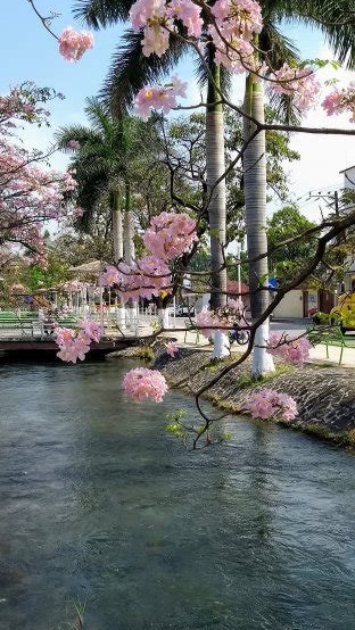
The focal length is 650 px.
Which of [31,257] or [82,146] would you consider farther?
[82,146]

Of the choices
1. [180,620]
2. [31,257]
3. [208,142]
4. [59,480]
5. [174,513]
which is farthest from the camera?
[208,142]

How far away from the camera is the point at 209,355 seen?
21.4 metres

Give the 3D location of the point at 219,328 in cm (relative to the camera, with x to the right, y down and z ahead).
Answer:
(19, 6, 297)

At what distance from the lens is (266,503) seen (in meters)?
8.60

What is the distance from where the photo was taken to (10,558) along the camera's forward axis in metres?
7.03

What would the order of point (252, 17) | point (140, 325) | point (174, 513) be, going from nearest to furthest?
1. point (252, 17)
2. point (174, 513)
3. point (140, 325)

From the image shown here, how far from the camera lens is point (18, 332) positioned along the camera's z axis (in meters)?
31.8

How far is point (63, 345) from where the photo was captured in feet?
14.3

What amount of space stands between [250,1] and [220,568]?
524 centimetres

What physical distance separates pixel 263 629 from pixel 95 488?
4820 mm

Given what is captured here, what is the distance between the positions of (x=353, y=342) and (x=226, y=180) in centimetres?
710

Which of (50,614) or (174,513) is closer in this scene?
(50,614)

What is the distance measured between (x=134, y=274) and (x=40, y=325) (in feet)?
91.6

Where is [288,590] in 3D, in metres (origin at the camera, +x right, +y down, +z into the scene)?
(1.06, 2.63, 5.98)

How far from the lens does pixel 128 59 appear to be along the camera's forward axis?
742 inches

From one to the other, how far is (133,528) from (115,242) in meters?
25.3

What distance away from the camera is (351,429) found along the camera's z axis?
38.4 ft

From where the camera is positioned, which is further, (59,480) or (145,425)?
(145,425)

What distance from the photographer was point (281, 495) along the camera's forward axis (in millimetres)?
8947

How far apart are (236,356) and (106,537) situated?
10203mm

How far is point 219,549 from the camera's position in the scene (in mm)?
7009

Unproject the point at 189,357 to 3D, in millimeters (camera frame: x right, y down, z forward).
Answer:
(424, 1518, 22872)
